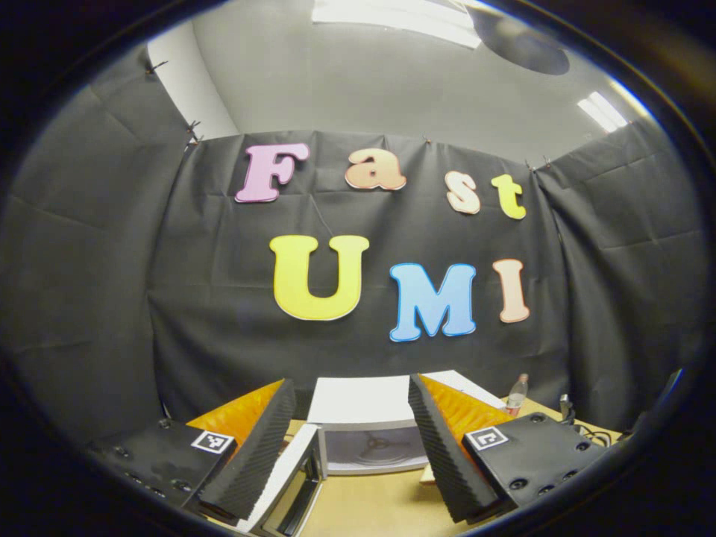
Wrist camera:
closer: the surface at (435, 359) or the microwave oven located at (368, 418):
the microwave oven located at (368, 418)
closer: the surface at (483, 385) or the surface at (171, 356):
the surface at (171, 356)
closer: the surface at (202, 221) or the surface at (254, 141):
the surface at (202, 221)
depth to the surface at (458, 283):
857 millimeters
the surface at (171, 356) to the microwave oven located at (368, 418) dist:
770 millimeters
